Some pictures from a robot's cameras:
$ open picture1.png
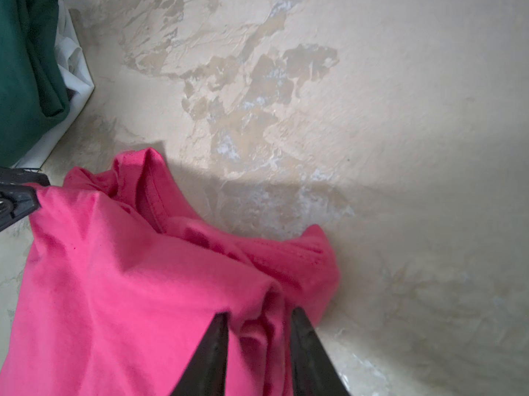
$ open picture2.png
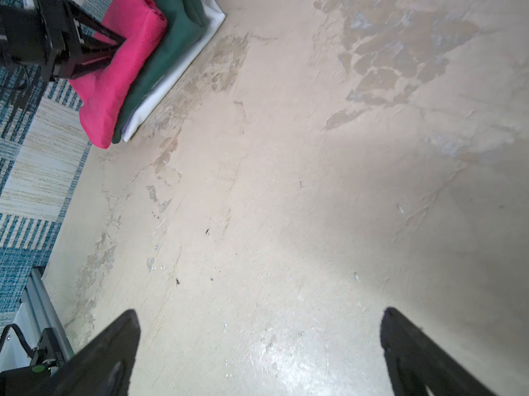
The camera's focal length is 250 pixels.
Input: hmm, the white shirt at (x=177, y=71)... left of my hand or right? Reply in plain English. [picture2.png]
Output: Left.
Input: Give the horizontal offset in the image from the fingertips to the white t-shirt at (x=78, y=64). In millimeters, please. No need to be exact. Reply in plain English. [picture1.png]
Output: That's 217 mm to the left.
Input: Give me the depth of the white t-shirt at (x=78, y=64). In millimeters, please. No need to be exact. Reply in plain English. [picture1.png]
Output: Depth: 302 mm.
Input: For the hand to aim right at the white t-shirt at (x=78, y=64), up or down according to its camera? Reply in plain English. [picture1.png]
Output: Should be up.
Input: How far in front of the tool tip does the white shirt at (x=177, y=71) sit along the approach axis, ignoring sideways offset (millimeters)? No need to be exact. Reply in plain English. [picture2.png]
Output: Something like 359 mm.
